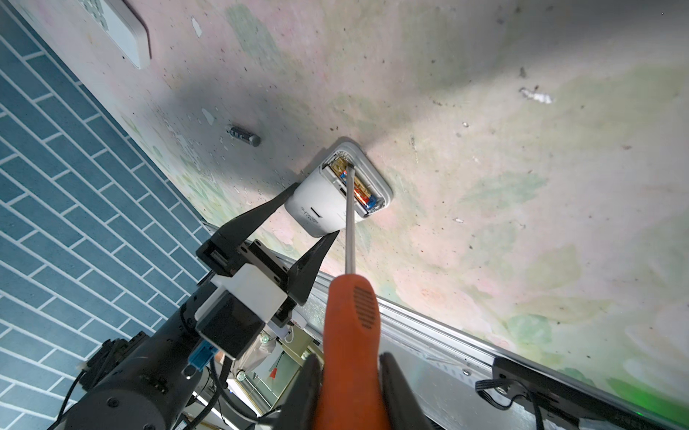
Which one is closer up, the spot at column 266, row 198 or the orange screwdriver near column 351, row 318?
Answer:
the orange screwdriver near column 351, row 318
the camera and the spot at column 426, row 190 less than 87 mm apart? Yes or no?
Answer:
no
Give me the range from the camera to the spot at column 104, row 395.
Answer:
15.1 cm
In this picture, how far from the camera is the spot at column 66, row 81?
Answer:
56.7 cm
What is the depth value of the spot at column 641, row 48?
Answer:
7.7 cm
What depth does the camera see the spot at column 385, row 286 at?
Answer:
29.6 cm
